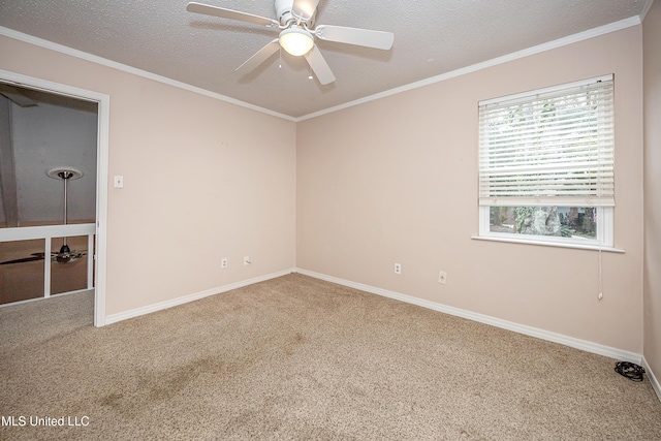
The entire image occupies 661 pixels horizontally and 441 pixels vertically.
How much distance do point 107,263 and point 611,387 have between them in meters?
4.04

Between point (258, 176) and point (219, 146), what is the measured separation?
0.66 m

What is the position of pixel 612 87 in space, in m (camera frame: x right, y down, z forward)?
(2.09, -0.99, 2.00)

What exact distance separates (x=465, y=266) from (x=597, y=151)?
1373 millimetres

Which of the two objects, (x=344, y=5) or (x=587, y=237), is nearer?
(x=344, y=5)

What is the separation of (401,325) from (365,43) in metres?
2.32

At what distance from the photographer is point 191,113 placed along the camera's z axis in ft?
10.2

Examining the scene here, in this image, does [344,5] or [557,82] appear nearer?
[344,5]

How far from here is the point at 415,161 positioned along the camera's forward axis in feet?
9.96

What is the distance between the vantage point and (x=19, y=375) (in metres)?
1.80

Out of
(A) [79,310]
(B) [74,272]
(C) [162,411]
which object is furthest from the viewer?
(B) [74,272]

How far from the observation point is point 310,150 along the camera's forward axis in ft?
13.5

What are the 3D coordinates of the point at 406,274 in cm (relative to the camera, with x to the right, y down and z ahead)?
(89, 63, 316)

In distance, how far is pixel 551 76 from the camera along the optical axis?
223cm

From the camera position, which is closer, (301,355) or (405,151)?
(301,355)

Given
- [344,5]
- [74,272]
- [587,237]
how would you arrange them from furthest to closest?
[74,272] → [587,237] → [344,5]

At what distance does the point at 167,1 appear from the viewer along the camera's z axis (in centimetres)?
178

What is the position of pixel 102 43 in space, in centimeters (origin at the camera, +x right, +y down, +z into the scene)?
(-190, -147, 226)

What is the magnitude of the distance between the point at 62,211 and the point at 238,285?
10.5 feet

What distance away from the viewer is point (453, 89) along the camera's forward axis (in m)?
2.74

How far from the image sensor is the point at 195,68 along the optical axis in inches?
105

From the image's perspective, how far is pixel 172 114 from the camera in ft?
9.77

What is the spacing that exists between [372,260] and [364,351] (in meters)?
1.46
